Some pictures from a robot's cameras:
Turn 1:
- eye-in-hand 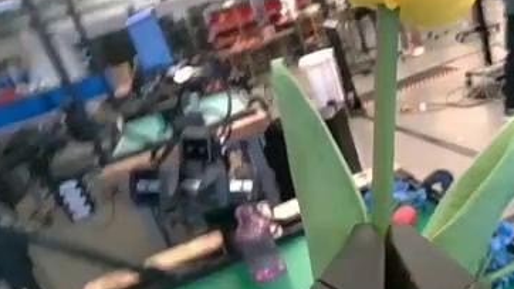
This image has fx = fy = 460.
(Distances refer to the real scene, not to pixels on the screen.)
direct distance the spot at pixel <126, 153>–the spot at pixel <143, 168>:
1652 millimeters.
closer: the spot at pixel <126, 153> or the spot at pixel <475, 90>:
The spot at pixel <126, 153>.
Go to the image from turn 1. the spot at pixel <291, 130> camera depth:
125 millimeters.
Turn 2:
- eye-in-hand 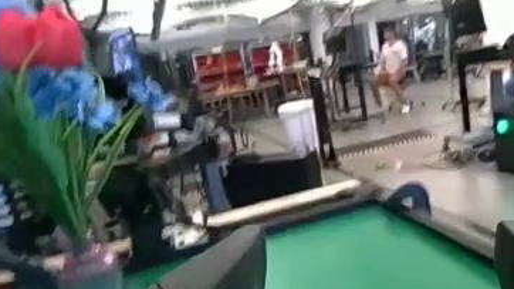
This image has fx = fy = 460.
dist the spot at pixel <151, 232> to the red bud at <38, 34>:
329 millimeters.
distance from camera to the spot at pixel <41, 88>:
480 millimeters.
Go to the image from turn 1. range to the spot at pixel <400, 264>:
80 millimeters.
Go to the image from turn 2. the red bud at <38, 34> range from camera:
489 millimeters.
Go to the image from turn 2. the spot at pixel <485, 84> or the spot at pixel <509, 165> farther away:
The spot at pixel <485, 84>.
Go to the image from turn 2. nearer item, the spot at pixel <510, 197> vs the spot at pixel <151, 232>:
The spot at pixel <151, 232>.
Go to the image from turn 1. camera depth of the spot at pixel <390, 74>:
105 millimeters.
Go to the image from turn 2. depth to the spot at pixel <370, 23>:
5152 millimeters.
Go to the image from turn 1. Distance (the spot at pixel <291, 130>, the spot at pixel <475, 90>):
4802 millimeters.
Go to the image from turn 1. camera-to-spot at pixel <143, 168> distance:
737 millimeters.
